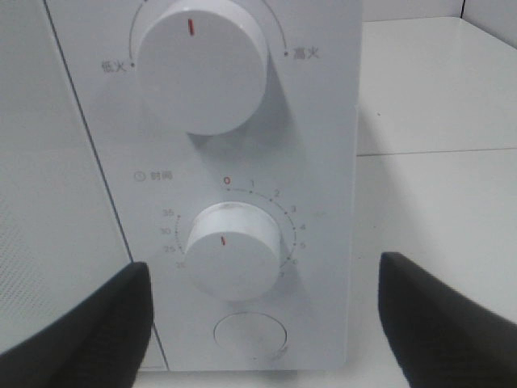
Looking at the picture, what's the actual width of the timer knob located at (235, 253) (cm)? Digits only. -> 3.5
